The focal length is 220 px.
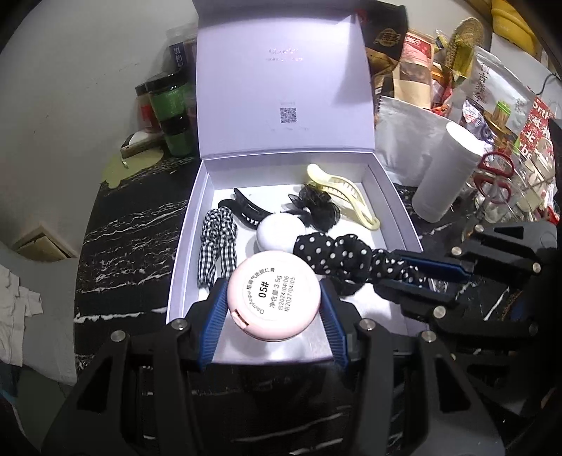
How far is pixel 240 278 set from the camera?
10.7cm

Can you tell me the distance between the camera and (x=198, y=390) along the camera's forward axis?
0.151 metres

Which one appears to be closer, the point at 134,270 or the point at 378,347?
the point at 378,347

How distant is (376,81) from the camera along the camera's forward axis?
0.233 meters

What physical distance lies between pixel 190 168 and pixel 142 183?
0.096m

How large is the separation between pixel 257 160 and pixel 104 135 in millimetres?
426

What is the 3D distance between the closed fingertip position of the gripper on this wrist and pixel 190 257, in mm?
105

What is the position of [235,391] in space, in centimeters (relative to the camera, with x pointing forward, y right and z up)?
(15.3, -3.5, -15.3)

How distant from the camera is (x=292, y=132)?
24.2cm

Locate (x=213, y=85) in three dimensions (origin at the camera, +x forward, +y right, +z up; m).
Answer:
(0.219, -0.075, 0.173)

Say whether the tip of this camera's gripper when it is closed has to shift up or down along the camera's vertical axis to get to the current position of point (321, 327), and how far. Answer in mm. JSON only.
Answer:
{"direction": "down", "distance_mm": 62}

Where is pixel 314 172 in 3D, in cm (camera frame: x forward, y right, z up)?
(26.0, 5.0, 6.5)

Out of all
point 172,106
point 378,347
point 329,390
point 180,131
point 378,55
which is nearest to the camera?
point 378,347

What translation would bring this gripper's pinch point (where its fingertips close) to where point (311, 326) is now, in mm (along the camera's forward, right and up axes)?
(57, 36, -61)

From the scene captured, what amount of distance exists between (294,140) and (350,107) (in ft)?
0.278

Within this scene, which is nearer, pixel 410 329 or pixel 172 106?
pixel 410 329

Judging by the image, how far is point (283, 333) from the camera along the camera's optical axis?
9.3cm

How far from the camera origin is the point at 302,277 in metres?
0.109

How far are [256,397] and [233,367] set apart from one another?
37 mm

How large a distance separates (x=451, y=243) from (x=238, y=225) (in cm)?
29.5

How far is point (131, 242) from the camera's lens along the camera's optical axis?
0.835 feet

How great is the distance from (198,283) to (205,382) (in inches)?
4.07

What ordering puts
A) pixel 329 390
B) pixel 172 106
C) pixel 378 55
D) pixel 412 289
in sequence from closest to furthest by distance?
pixel 412 289
pixel 329 390
pixel 378 55
pixel 172 106

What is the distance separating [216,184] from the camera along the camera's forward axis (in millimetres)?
286

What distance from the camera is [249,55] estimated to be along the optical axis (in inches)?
8.12

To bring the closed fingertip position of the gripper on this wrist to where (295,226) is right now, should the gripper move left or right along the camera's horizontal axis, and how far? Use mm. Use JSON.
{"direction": "right", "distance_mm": 21}
